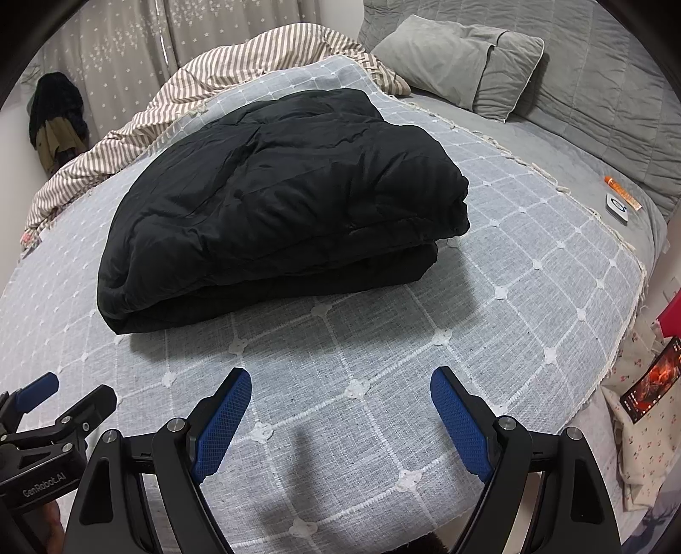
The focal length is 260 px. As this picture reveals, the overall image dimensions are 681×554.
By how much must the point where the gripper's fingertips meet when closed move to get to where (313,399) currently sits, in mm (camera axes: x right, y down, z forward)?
(-18, 25, 24)

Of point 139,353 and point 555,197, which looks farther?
point 555,197

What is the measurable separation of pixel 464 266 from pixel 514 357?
0.089m

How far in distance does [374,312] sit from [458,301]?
65 mm

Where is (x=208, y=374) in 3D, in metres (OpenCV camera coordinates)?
(-0.096, 0.054, 0.168)

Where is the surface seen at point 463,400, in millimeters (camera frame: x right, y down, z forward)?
(46, 37, 86)

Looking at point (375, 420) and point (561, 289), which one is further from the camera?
point (561, 289)

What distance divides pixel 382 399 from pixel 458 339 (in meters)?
0.066

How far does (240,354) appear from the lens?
17.6 centimetres

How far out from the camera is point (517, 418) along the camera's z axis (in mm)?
127

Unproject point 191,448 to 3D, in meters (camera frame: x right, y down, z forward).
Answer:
(-0.045, 0.045, 0.061)

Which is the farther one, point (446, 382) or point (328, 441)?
point (328, 441)

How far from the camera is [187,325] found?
19.5cm

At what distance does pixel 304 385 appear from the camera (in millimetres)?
159

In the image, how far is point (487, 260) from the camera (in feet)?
0.681

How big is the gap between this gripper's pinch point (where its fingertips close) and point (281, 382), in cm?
5.4

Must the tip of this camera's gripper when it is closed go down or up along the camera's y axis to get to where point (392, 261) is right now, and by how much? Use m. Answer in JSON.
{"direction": "up", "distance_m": 0.063}

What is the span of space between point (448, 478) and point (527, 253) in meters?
0.214

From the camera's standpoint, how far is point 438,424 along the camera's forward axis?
13.5 cm

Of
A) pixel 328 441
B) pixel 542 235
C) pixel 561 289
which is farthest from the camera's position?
pixel 542 235

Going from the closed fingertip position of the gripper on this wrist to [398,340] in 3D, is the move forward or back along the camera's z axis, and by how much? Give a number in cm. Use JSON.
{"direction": "forward", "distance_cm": 4.3}

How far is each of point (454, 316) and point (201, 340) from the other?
0.193 meters

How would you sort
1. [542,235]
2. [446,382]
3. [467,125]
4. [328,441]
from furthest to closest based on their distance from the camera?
[467,125] > [542,235] > [328,441] > [446,382]

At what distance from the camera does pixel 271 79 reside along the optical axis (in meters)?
0.550

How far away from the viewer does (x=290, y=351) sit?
17.5cm

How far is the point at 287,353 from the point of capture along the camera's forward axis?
0.174 m

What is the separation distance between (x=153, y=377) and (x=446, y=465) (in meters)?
0.222
